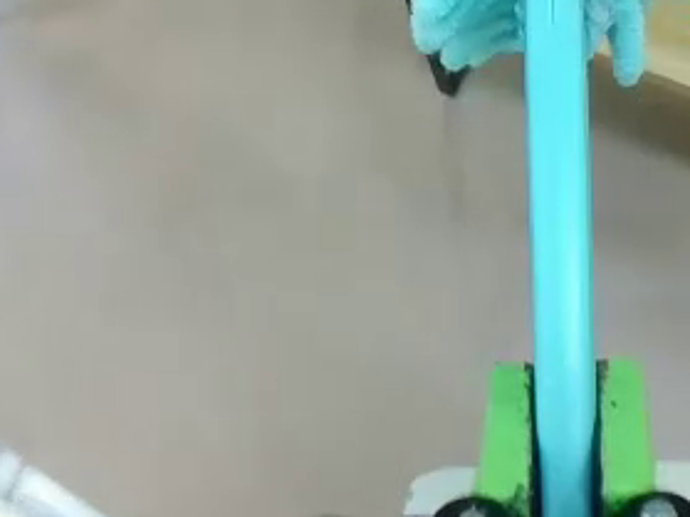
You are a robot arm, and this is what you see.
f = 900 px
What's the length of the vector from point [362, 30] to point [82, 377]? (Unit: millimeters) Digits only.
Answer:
341
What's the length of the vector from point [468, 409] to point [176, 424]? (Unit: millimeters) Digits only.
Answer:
213
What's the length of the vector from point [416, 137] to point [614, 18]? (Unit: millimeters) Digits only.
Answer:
491
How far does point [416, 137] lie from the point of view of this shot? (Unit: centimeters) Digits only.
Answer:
64
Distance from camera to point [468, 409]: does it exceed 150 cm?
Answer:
No
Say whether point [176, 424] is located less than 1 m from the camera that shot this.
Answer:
Yes
